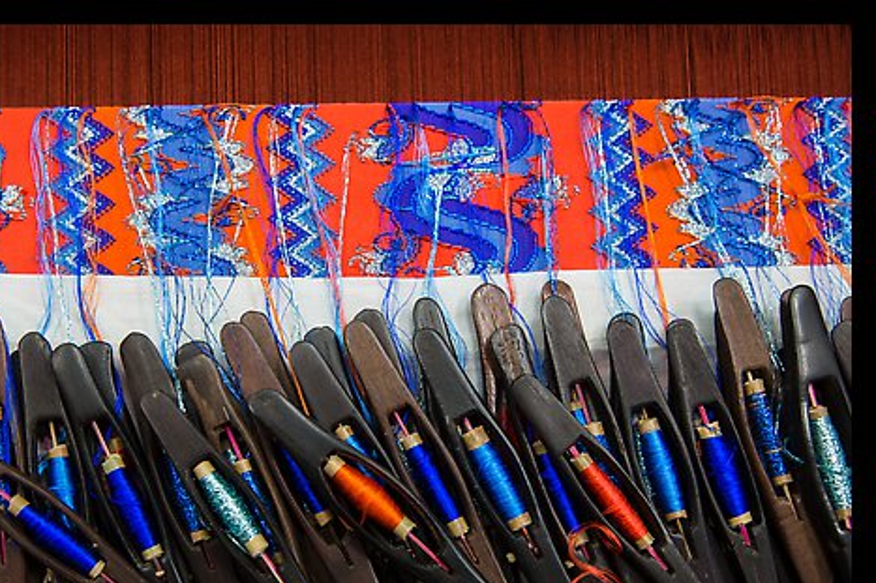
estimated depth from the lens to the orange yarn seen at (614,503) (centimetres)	61.0
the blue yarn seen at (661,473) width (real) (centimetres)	1.4
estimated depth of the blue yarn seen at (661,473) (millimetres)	626
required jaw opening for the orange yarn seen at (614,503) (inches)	0.5
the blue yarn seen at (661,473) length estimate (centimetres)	3.8
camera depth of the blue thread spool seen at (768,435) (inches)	25.0
